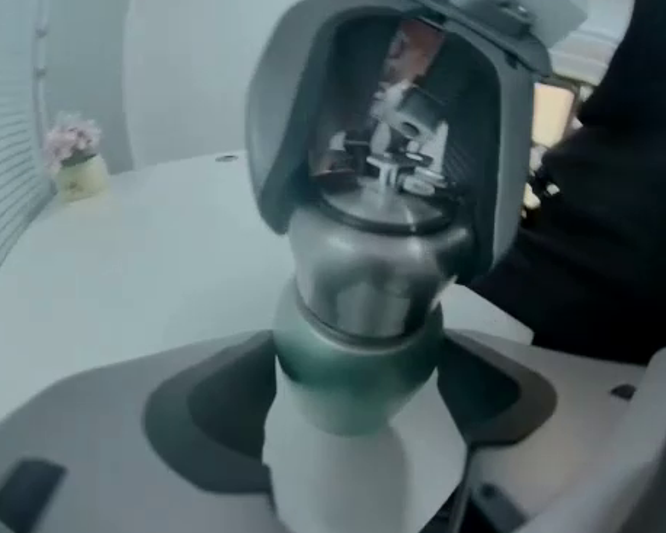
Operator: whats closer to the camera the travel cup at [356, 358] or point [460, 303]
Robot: The travel cup at [356, 358]
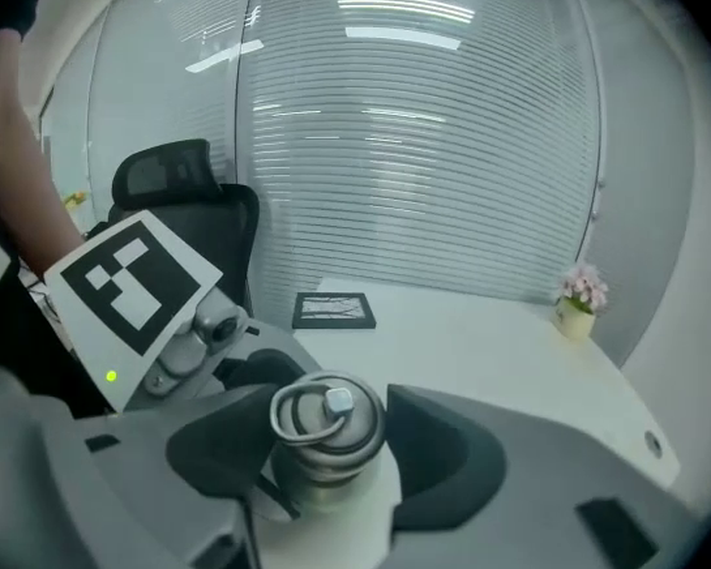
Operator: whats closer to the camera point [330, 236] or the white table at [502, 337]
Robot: The white table at [502, 337]
